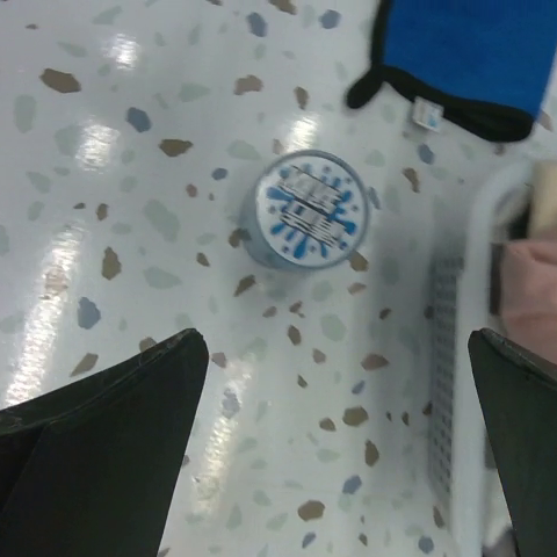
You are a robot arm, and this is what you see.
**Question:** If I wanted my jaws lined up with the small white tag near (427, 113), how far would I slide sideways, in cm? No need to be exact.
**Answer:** 6 centimeters right

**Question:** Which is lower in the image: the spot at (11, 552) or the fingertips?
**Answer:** the spot at (11, 552)

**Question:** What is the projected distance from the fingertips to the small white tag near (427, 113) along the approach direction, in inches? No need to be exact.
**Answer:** 9 inches

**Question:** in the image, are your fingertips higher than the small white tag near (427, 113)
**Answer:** no

